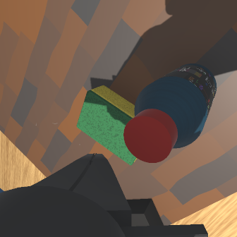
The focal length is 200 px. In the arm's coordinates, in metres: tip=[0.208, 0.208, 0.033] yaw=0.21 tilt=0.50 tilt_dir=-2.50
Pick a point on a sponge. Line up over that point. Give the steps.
Sponge: pixel (107, 121)
Going straight down, the gripper lands at: (147, 111)
Offset right in the picture: about -0.039 m
Offset up in the picture: about -0.007 m
Picture right, in the arm's axes = (cos(yaw), sin(yaw)) = (cos(0.21), sin(0.21)) = (0.978, 0.208)
Picture up, in the arm's axes = (-sin(yaw), cos(yaw)) = (-0.208, 0.978)
Move = offset right * picture right + offset up * picture up = -0.039 * (0.978, 0.208) + (-0.007) * (-0.208, 0.978) = (-0.037, -0.015) m
New position = tip + move = (0.208, 0.208) + (-0.037, -0.015) = (0.171, 0.193) m
Distance to move = sqrt((-0.037)^2 + (-0.015)^2) = 0.040 m
Lined up to begin with (within 0.02 m)? 0.040 >= 0.02, so no
